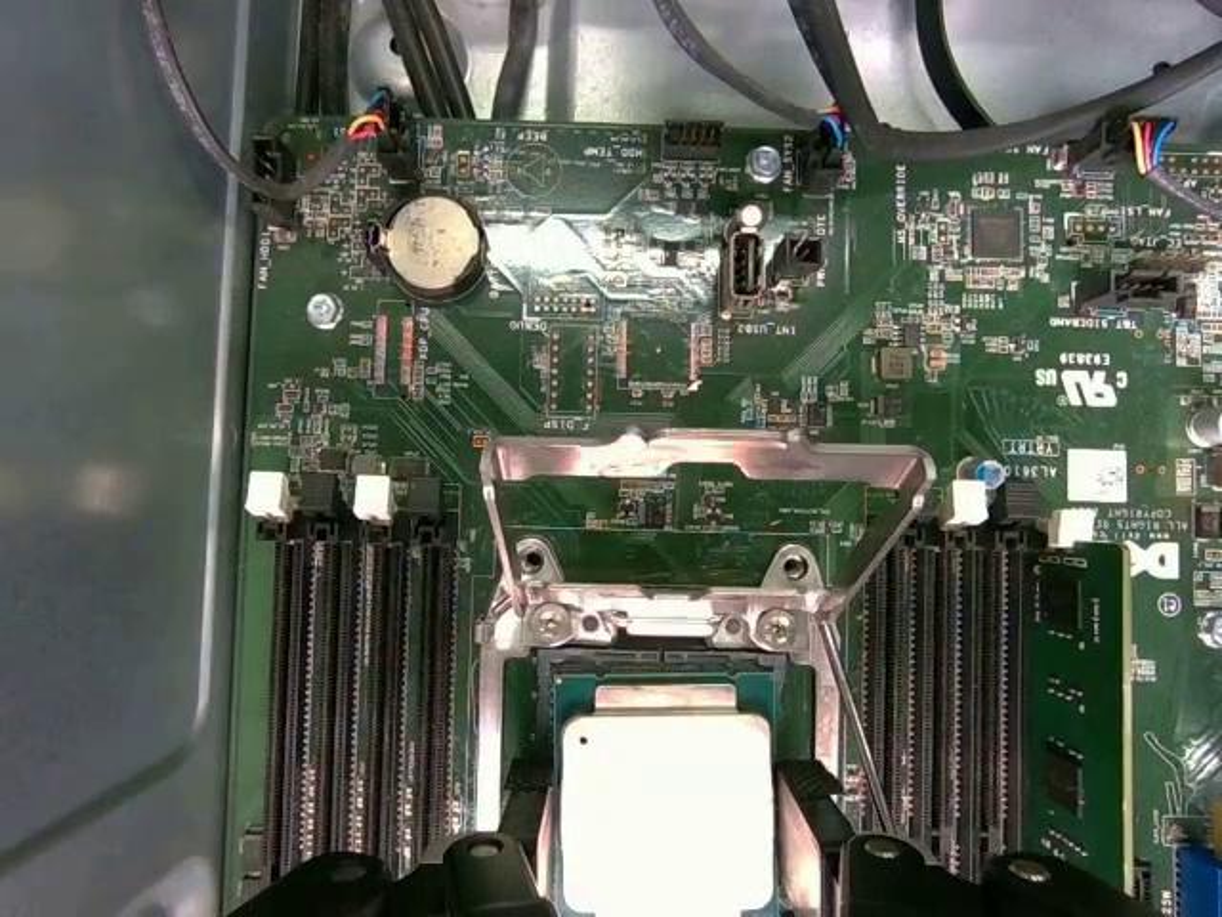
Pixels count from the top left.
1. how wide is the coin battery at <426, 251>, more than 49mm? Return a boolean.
false
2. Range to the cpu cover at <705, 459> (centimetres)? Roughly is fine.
16cm
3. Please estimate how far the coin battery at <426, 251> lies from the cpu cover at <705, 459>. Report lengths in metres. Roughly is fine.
0.07m
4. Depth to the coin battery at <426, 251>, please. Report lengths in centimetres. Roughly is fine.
16cm
